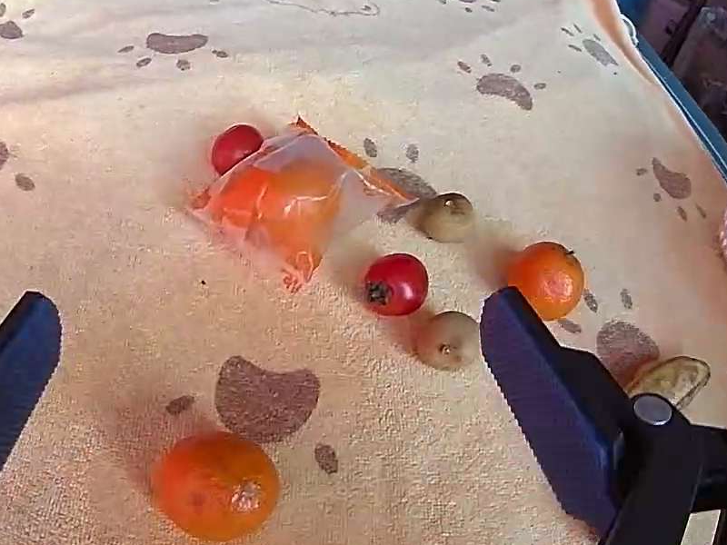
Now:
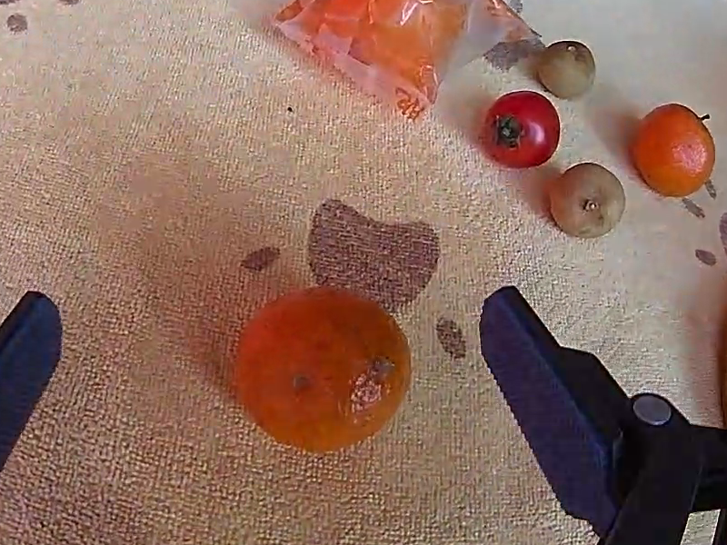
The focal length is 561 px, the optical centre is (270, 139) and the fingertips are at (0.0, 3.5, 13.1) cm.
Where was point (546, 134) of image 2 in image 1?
[414, 290]
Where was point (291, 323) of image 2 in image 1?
[191, 453]
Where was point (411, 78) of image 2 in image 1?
[291, 262]
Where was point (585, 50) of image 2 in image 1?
[464, 201]
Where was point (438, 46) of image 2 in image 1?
[316, 230]
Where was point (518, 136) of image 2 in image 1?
[386, 296]
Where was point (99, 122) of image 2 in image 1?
[56, 298]
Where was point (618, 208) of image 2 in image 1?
[474, 348]
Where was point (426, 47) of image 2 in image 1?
[304, 235]
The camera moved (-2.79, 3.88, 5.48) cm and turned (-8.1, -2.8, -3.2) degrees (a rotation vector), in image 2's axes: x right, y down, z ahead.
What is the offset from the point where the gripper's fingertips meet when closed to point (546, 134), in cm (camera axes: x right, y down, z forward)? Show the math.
In image 1: (414, 290)
Lens distortion: too large to triangulate
Estimated depth ≈ 18.4 cm
Right of the camera ≈ 9.9 cm
Down from the camera ≈ -0.2 cm
From the fingertips = (right, down, depth) − fingertips = (9.9, -0.2, 18.4) − (0.0, 3.5, 13.1) = (9.9, -3.7, 5.3) cm
Between the fingers? no
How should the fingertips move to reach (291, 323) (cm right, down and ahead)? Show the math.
In image 1: (191, 453)
Lens distortion: too large to triangulate
Estimated depth ≈ 11.8 cm
Right of the camera = (x − centre x) × depth / focal length = (291 − 270) × 11.8 / 561 = 0.4 cm
Down from the camera = (y − centre y) × depth / focal length = (323 − 139) × 11.8 / 561 = 3.9 cm
From the fingertips = (right, down, depth) − fingertips = (0.4, 3.9, 11.8) − (0.0, 3.5, 13.1) = (0.4, 0.4, -1.3) cm
Between the fingers? yes
